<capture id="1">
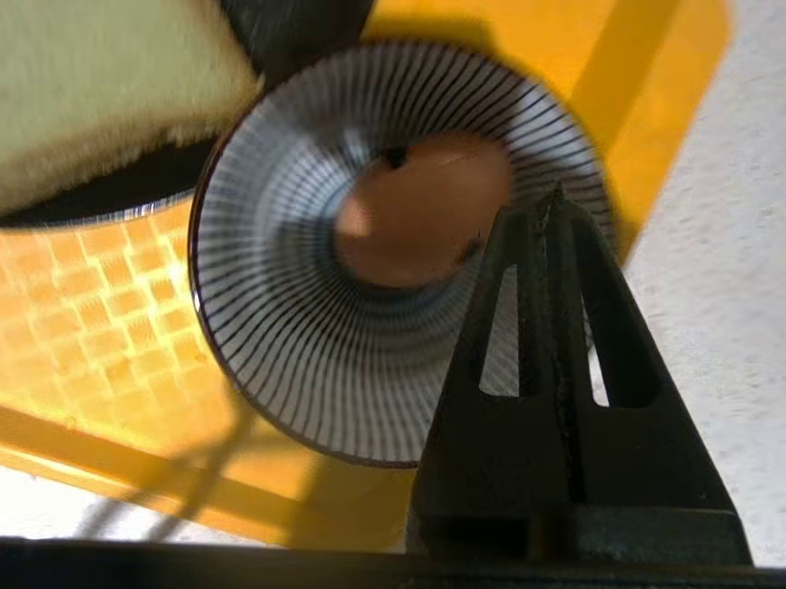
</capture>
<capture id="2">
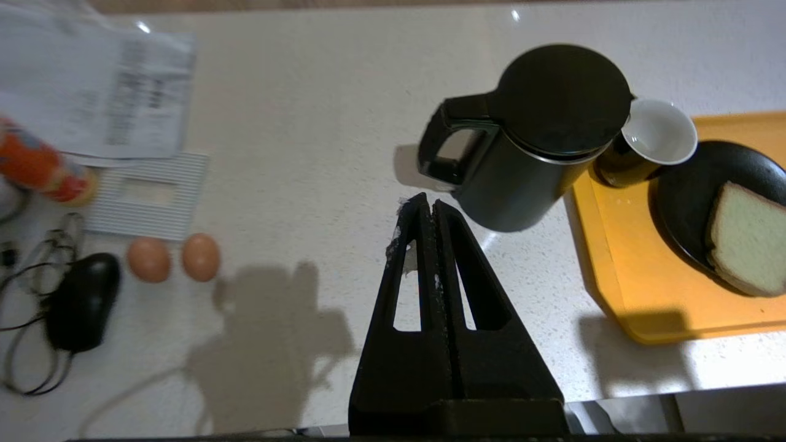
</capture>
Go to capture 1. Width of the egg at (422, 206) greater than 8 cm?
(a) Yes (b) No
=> b
